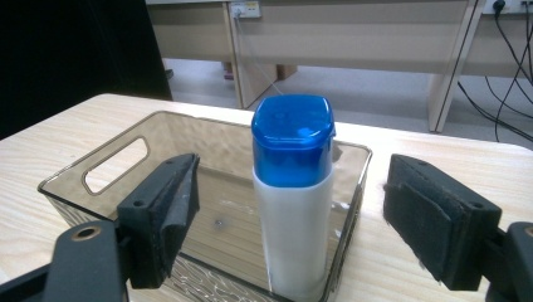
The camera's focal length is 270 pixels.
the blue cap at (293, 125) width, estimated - 0.028 m
